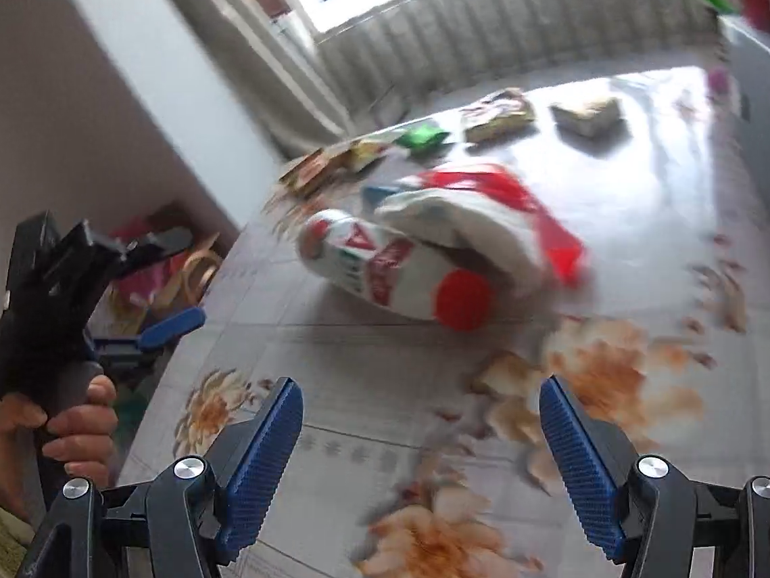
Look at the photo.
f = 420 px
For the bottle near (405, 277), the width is 5 cm.
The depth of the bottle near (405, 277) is 26 cm.
